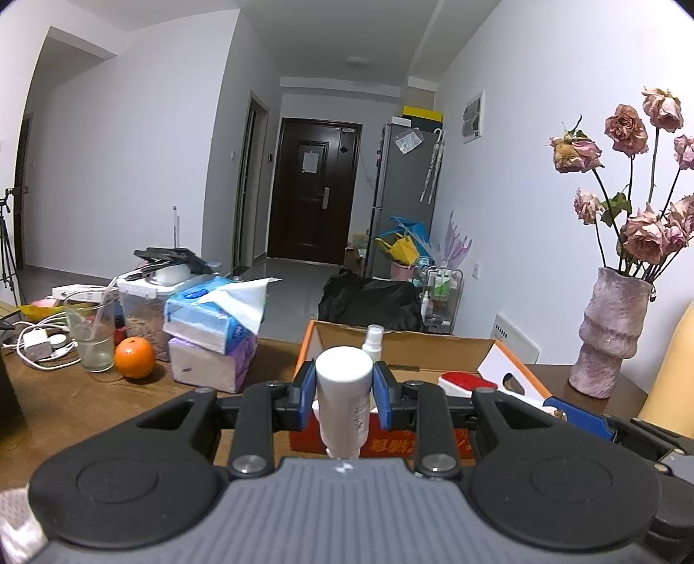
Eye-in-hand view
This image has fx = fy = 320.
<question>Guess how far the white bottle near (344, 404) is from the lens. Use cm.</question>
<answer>13.6</answer>
